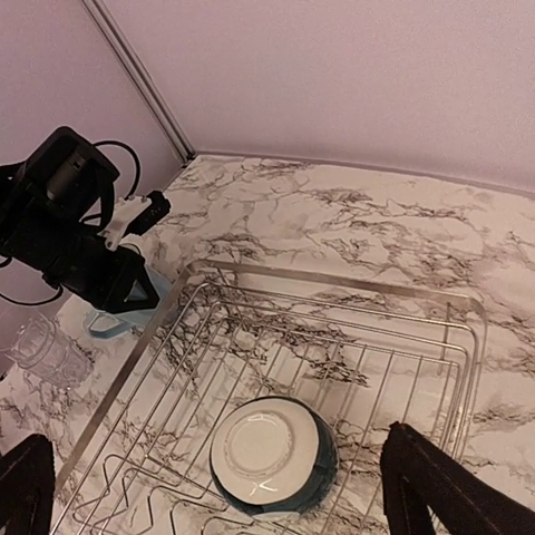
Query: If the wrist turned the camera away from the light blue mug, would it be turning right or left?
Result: right
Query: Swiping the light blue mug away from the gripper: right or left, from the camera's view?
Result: left
